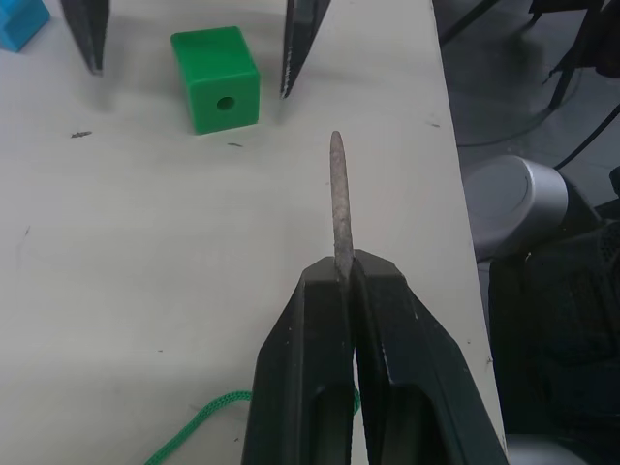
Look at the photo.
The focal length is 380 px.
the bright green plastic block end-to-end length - 3.9 cm
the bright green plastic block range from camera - 14.3 cm
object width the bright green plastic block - 2.7 cm
